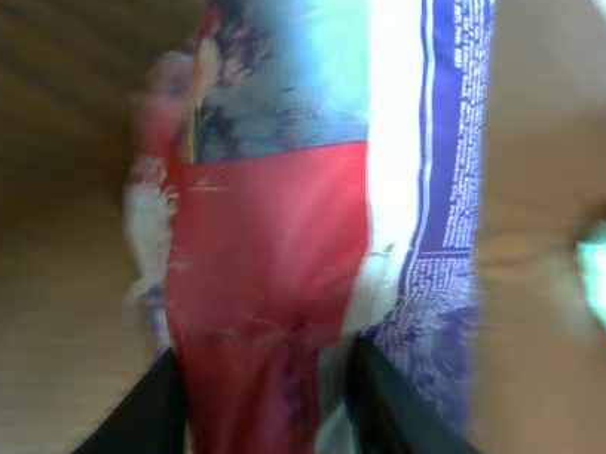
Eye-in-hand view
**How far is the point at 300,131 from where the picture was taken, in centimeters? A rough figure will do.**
Roughly 9 cm from the viewpoint.

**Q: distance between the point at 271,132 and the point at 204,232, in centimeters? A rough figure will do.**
Somewhere around 2 cm.

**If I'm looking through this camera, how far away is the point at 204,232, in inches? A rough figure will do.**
That's 3 in.

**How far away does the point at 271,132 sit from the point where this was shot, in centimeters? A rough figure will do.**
Maybe 9 cm.

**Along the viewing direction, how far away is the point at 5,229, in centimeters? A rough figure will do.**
15 cm, roughly.

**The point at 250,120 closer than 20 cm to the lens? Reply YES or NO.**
YES

